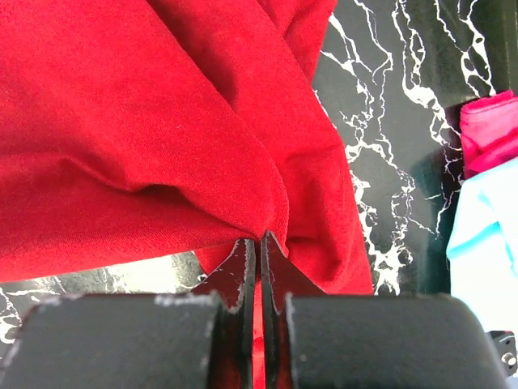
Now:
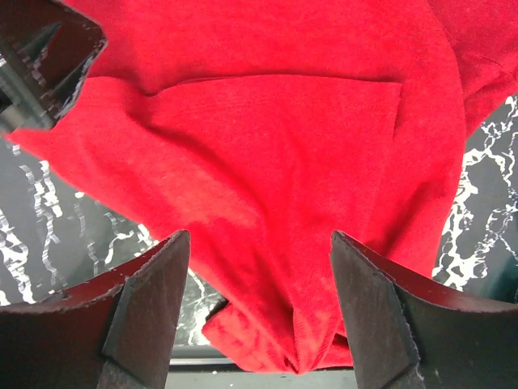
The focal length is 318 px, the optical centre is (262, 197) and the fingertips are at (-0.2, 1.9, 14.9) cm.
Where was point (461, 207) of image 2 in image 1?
[361, 205]
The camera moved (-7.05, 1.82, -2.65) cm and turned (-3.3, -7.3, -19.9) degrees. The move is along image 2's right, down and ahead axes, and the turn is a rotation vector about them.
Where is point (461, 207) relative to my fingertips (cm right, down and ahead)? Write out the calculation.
Match in image 1: (361, 205)
Lens distortion: small
With the camera's turn undone = (361, 205) rotated by (3.3, 7.3, 19.9) degrees = (400, 229)
Shift in x = 400 - 461 = -61 px
Pixels from centre = 400 - 262 = 138 px
Depth = (focal length * move right - pixels from centre * move ahead) / shift = (318 * (-7.05) - 138 * (-2.65)) / (-61) = (-2241.9 - (-365.7)) / (-61) = -1876.2 / (-61) = 30.8 cm
Right of the camera: about 19.6 cm
Down from the camera: about 0.9 cm
From the fingertips = (right, down, depth) - fingertips = (19.6, 0.9, 30.8) - (-0.2, 1.9, 14.9) = (19.8, -1.0, 15.9) cm
Between the fingers? no
